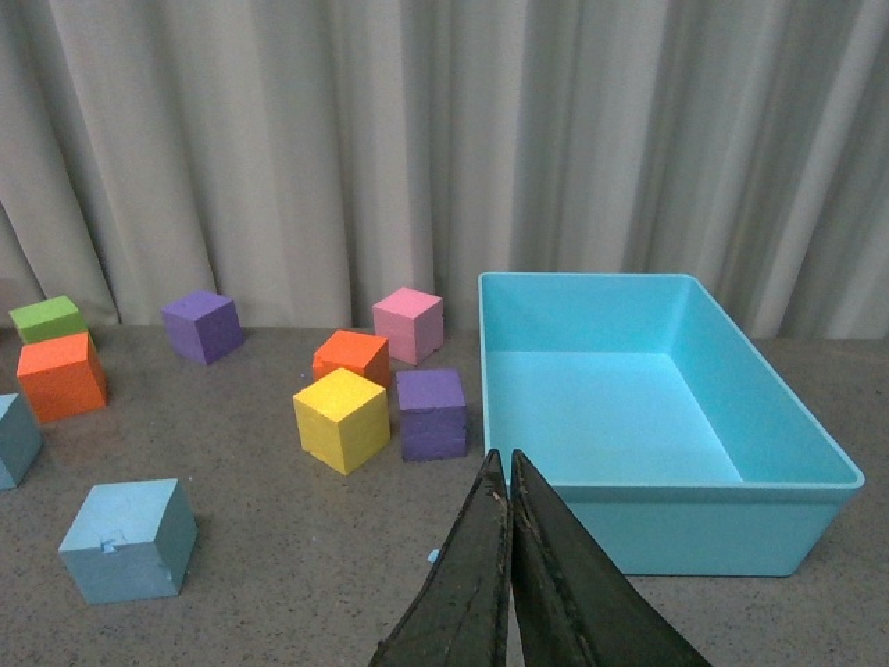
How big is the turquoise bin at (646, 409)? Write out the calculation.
True span ~ 28.1 cm
Edge pixels: (485, 423), (820, 426)
Span in the image = sqrt((820 - 485)**2 + (426 - 423)**2) = 335 px
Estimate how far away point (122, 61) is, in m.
0.562
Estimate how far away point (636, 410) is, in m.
0.571
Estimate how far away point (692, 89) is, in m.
0.624
